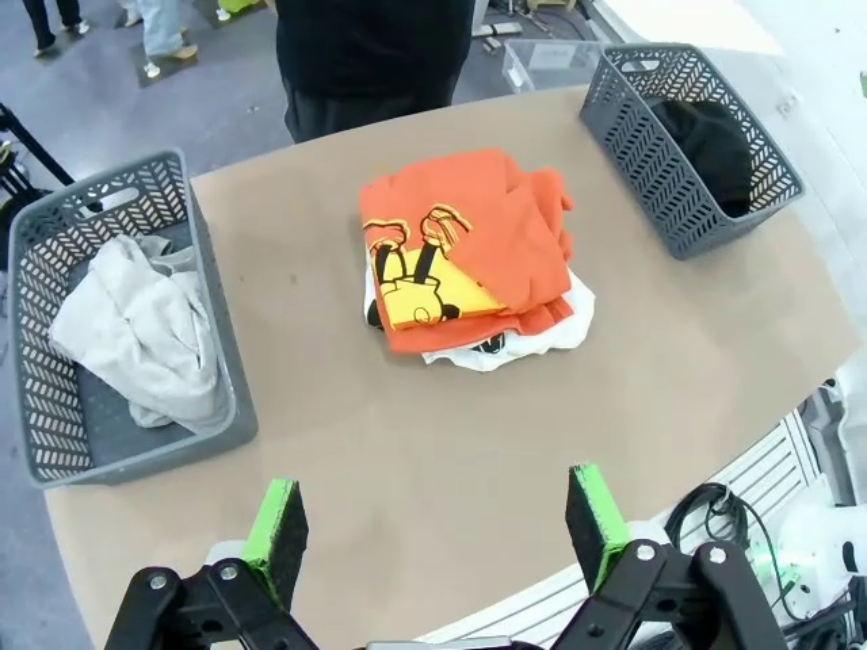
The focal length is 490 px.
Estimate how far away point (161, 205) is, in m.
0.49
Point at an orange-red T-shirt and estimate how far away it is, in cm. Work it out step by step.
Pixel: (461, 249)
Opposite edges: (370, 263), (569, 234)
Size in pixels = √((569 − 370)² + (263 − 234)²) = 201 px
Actual size ≈ 21.0 cm
Distance from the camera = focal length × actual size / size in pixels = 490 × 21.0 / 201 = 51.2 cm
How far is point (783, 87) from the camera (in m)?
1.34
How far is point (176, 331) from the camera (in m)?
0.39
